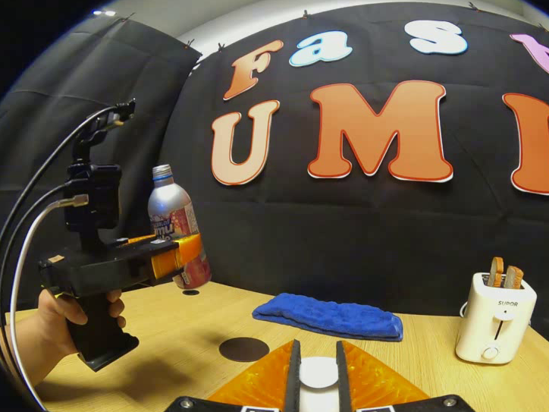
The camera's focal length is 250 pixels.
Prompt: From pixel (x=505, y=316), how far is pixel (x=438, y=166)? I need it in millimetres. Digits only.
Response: 404

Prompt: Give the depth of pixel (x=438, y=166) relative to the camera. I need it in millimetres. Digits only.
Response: 469

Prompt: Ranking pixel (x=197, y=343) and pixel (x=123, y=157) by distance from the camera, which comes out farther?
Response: pixel (x=123, y=157)

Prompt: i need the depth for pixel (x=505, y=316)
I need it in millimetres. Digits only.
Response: 205

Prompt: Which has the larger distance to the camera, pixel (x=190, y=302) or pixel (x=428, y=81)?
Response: pixel (x=190, y=302)

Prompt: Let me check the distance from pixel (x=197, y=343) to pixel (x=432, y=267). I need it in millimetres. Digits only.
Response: 581

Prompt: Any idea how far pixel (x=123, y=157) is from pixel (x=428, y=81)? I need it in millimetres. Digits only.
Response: 1163

